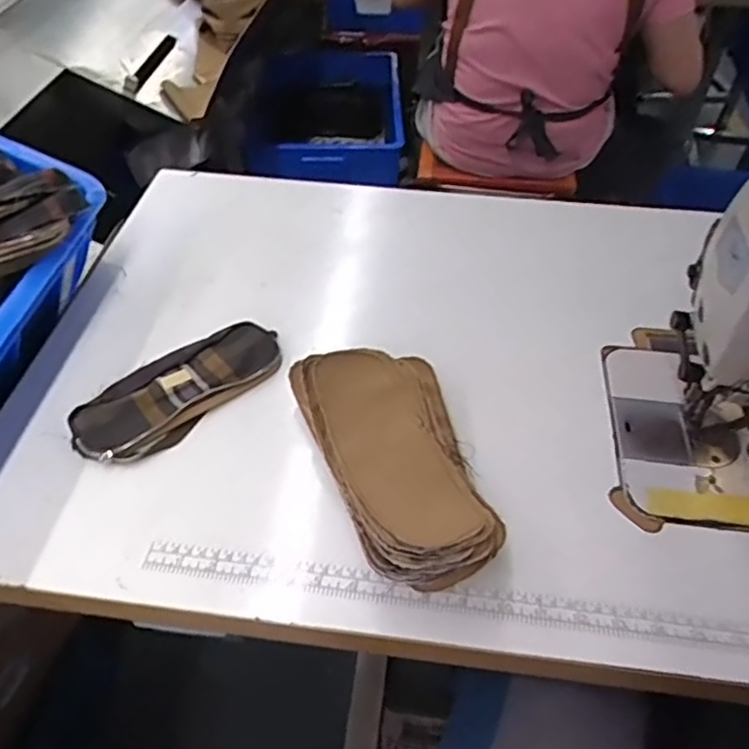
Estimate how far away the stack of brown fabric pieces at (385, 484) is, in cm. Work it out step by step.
Opposite edges: (345, 350), (454, 585)
Physical size ≈ 19.3 cm
Size in the image = √((454 - 345)² + (585 - 350)²) = 259 px
Focal length ≈ 630 px
Distance = focal length × physical size / size in the image = 630 × 19.3 / 259 = 46.9 cm
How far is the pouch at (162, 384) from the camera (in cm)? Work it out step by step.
Opposite edges: (76, 451), (277, 333)
Physical size ≈ 20.2 cm
Size in the image = √((277 - 76)² + (451 - 333)²) = 233 px
Distance = focal length × physical size / size in the image = 630 × 20.2 / 233 = 54.6 cm
